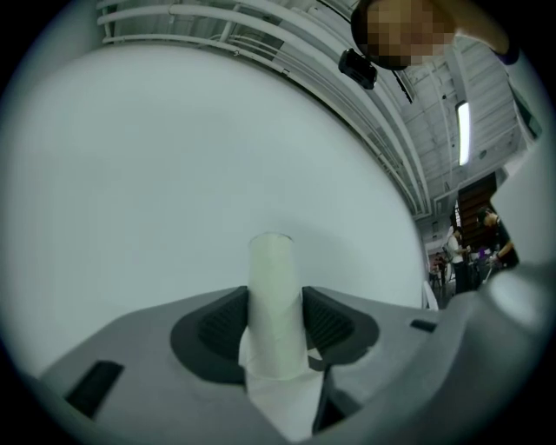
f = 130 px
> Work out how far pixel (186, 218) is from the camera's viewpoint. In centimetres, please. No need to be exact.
About 19 centimeters.
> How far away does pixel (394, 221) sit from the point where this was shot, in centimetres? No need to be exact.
About 91 centimeters.
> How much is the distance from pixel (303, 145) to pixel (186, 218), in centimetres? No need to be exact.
Roughly 47 centimeters.
